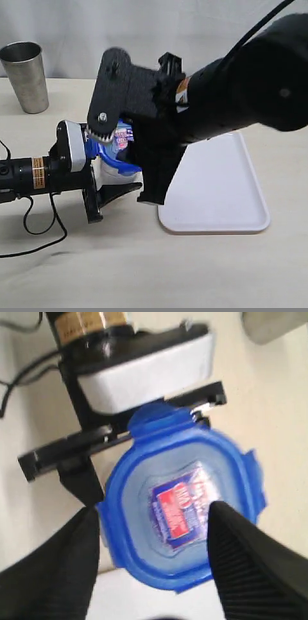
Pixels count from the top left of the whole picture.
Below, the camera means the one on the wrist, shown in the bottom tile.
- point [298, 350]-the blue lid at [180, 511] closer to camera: the blue lid at [180, 511]
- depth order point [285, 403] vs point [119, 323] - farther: point [285, 403]
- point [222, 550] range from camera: 10.2 centimetres
